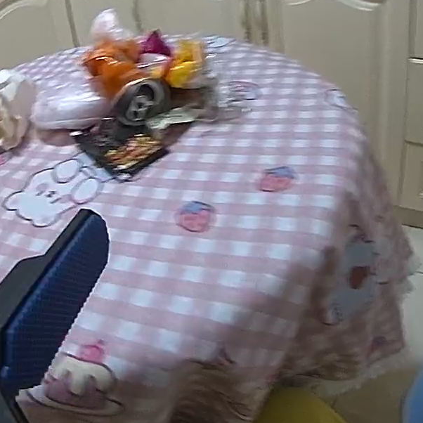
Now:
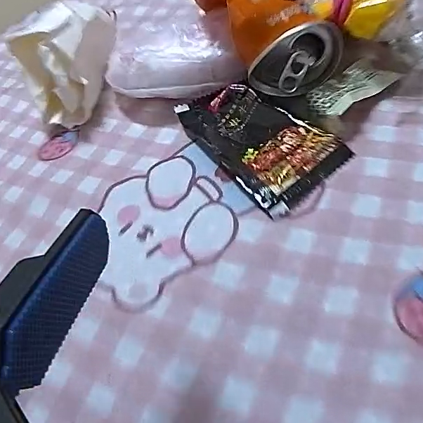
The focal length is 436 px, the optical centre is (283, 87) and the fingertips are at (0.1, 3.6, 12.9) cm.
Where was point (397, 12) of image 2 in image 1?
[197, 70]
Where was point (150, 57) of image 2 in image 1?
[58, 103]
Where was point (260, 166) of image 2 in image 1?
[116, 157]
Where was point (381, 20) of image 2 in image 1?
[187, 76]
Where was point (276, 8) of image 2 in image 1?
[126, 70]
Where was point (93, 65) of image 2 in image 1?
[22, 110]
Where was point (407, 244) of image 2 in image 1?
[189, 189]
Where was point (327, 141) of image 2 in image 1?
[154, 144]
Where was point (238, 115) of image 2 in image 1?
[107, 134]
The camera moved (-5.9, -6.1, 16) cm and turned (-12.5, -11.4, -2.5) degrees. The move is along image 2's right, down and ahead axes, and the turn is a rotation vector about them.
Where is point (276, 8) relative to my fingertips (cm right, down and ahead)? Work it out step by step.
Match in image 1: (126, 70)
Lens distortion: too large to triangulate
Estimated depth ≈ 21.3 cm
Right of the camera = (x - centre x) · depth / focal length = (276 - 283) · 21.3 / 436 = -0.3 cm
Down from the camera = (y - centre y) · depth / focal length = (8 - 87) · 21.3 / 436 = -3.9 cm
Offset = (right, down, depth) - fingertips = (-0.3, -3.9, 21.3) - (0.1, 3.6, 12.9) = (-0.4, -7.5, 8.4) cm
Between the fingers? no
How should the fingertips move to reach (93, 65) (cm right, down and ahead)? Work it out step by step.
Match in image 1: (22, 110)
Lens distortion: too large to triangulate
Estimated depth ≈ 26.6 cm
Right of the camera ≈ -12.4 cm
Down from the camera ≈ -1.4 cm
Offset = (right, down, depth) - fingertips = (-12.4, -1.4, 26.6) - (0.1, 3.6, 12.9) = (-12.5, -5.0, 13.7) cm
Between the fingers? no
